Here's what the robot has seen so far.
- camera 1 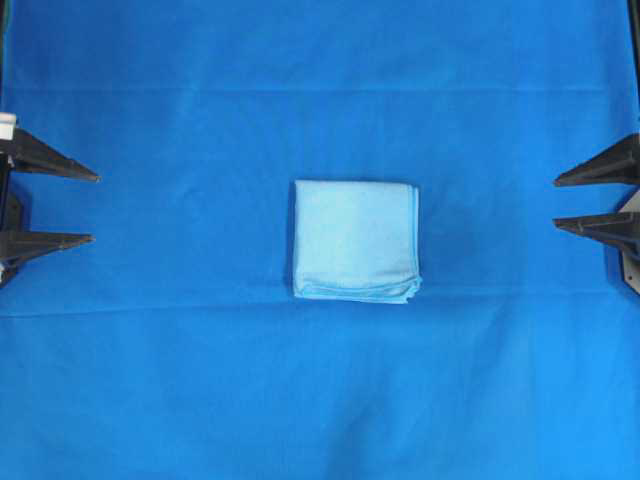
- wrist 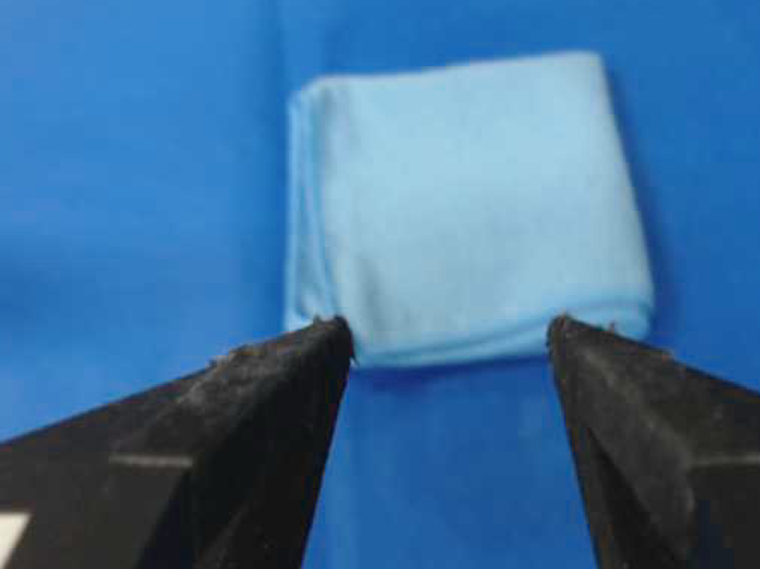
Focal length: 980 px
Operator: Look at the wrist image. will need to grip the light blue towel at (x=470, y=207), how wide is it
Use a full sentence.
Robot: Measured across, the light blue towel at (x=470, y=207) comes to 14.9 cm.
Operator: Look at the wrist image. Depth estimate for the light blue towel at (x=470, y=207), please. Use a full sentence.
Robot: By my estimate, the light blue towel at (x=470, y=207) is 41.4 cm from the camera.
